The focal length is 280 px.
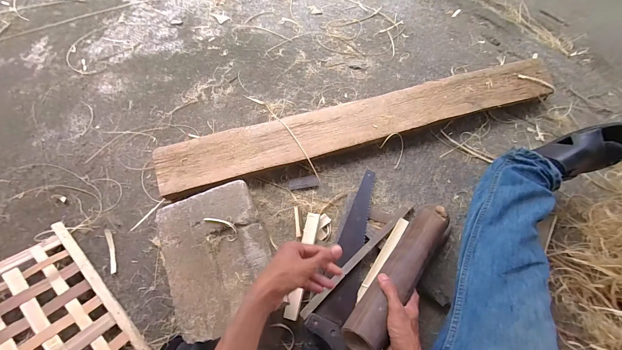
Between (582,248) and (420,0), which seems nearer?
(582,248)

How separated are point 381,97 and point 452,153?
246 mm

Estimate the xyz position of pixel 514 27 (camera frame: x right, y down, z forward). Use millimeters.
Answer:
(685, -494, 944)

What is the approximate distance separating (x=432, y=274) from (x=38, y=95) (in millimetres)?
1183

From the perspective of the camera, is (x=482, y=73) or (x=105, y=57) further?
(x=105, y=57)

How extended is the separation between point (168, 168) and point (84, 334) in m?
0.365

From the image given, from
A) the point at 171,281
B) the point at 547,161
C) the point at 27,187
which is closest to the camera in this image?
the point at 171,281

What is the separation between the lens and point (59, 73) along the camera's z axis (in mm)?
859

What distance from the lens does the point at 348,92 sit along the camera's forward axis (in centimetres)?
85.3

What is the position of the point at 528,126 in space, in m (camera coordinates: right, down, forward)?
(0.614, -0.138, 0.796)

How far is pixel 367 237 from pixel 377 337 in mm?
250

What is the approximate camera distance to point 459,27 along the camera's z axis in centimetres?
94.8

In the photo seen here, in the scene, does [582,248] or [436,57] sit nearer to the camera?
[582,248]

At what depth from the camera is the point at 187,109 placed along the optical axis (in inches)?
32.27

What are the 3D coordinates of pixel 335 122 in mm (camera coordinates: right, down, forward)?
(66, -139, 741)

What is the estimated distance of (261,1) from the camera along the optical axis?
3.319 ft

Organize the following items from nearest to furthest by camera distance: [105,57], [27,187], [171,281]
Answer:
[171,281], [27,187], [105,57]

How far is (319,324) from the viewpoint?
55.8cm

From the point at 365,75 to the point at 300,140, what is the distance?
0.338m

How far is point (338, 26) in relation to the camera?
95.5cm

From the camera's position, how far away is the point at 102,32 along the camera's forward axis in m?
0.932

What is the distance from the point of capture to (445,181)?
2.401ft

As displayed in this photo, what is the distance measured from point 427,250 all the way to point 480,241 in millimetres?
106
